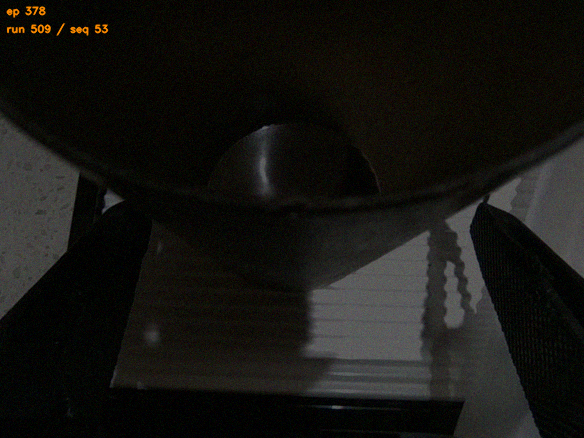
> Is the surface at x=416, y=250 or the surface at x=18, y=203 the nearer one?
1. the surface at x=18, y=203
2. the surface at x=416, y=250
2.
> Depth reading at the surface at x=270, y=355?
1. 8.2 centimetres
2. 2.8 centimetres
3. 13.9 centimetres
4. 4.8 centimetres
3.
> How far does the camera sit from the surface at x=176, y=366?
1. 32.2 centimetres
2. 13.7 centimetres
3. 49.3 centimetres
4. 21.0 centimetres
2.
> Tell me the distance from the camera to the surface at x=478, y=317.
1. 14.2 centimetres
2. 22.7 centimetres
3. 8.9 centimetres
1.
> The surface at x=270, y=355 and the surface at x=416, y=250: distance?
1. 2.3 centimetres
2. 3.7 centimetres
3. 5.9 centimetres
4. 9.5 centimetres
3.
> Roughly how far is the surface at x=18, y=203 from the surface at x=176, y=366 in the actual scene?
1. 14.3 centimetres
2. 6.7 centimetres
1.
